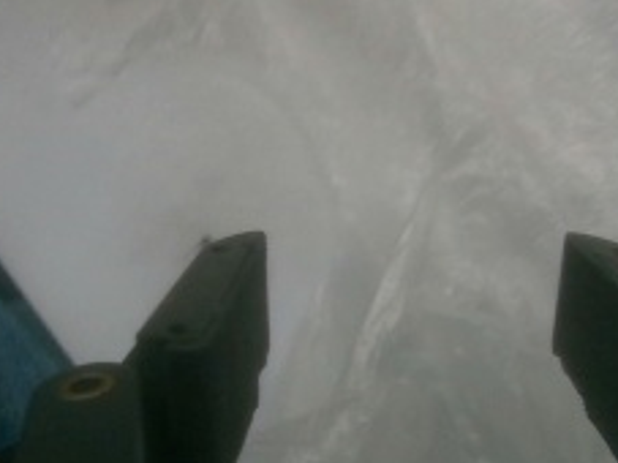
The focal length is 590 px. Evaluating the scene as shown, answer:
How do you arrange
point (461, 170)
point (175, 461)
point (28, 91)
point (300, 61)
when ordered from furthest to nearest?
point (28, 91) > point (300, 61) > point (461, 170) > point (175, 461)

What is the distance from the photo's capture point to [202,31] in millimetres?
196

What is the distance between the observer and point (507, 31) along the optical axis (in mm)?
166

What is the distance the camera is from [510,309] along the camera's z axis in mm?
137

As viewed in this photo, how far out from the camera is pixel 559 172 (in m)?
0.145

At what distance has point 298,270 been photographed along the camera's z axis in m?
0.155

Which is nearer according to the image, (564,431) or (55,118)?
(564,431)

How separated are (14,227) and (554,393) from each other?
156 mm

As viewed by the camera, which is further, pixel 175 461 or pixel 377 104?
pixel 377 104

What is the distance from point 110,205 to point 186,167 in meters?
0.025

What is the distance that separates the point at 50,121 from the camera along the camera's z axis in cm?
19.6

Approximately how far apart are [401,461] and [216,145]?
10.1 centimetres

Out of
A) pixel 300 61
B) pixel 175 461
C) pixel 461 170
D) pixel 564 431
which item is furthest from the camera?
pixel 300 61

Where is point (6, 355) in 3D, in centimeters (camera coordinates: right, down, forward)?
(-11.0, 4.6, 22.8)

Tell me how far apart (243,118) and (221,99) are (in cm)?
1.1

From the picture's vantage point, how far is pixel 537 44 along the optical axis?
6.33 inches

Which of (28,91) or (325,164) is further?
(28,91)

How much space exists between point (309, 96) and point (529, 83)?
6.3cm

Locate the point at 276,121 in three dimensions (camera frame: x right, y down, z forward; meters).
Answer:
(-0.009, -0.032, 0.175)

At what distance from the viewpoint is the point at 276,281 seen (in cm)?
15.6

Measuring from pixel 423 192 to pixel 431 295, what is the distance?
0.028 metres

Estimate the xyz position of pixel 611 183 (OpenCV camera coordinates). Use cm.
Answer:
(7.5, -1.2, 14.0)

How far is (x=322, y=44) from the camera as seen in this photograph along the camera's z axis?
0.182 metres
